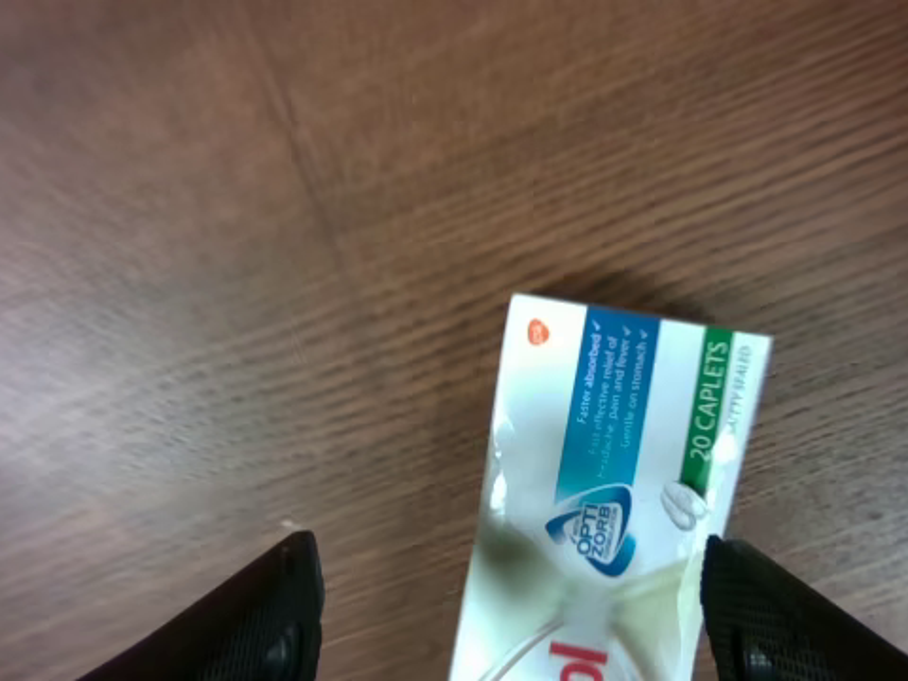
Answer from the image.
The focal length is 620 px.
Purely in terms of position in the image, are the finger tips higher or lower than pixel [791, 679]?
higher

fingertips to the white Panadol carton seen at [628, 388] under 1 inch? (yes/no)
no

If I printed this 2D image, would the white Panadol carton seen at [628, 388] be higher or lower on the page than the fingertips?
higher

